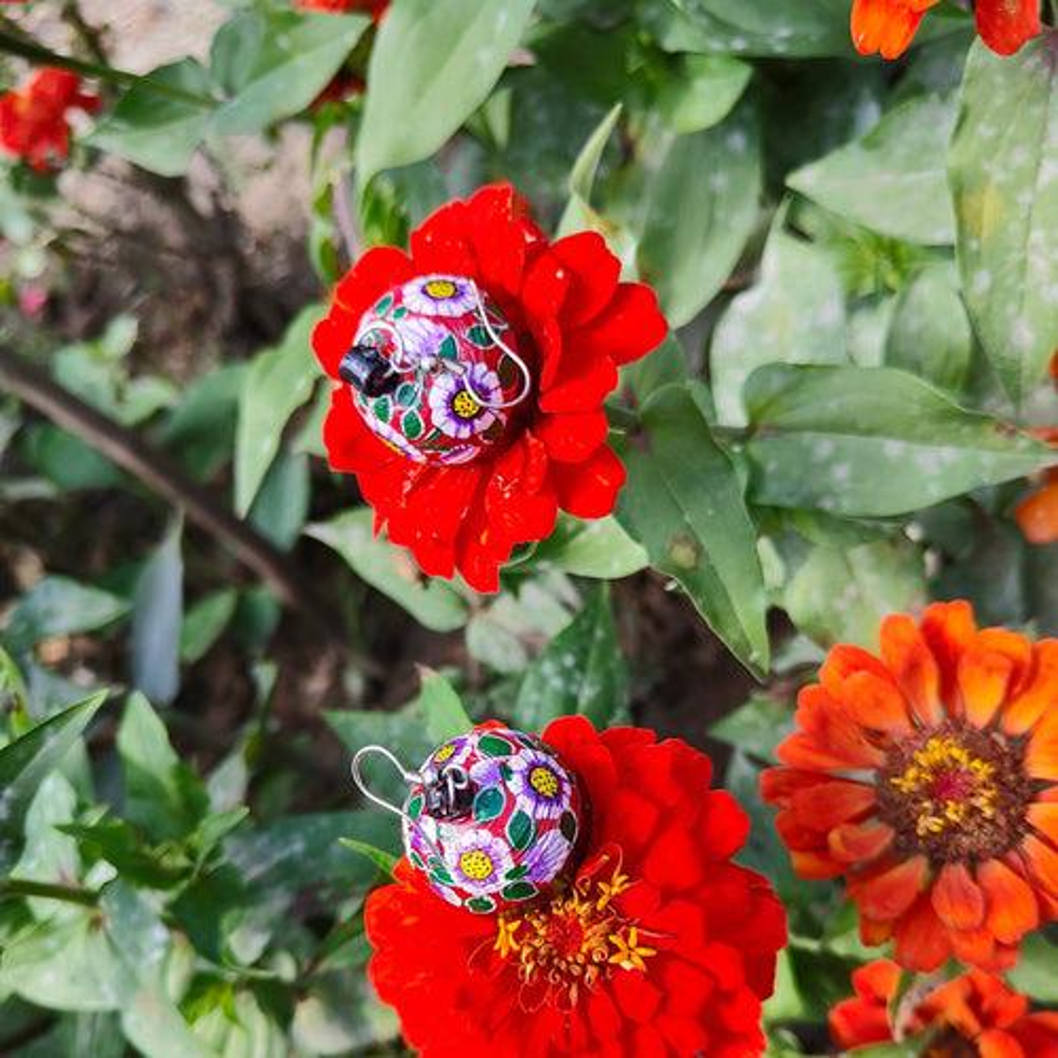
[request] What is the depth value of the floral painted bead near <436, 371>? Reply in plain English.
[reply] Maybe 0.267 meters.
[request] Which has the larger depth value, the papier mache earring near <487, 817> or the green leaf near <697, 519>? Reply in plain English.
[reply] The green leaf is further.
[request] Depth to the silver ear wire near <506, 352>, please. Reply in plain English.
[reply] The silver ear wire near <506, 352> sits about 0.270 meters away.
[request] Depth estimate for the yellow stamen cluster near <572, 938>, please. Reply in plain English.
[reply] 0.274 meters or so.
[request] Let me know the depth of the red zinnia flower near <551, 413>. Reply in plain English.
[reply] Its depth is about 0.277 meters.
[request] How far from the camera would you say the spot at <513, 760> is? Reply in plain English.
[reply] Maybe 0.270 meters.
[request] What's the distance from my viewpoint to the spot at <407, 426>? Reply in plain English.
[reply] The depth is 0.269 meters.
